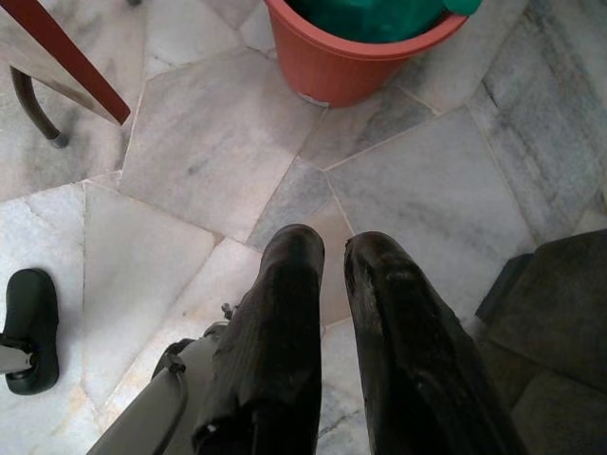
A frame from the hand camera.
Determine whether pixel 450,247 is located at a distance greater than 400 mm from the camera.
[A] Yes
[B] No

[A] Yes

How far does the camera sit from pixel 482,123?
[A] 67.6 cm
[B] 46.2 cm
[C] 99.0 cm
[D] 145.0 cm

[A] 67.6 cm

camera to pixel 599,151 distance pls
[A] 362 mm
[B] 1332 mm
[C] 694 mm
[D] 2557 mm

[C] 694 mm

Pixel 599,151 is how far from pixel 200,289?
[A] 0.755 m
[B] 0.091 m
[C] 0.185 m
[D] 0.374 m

[A] 0.755 m

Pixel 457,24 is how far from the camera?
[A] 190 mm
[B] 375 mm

[B] 375 mm

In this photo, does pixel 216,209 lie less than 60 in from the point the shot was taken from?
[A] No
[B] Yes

[B] Yes

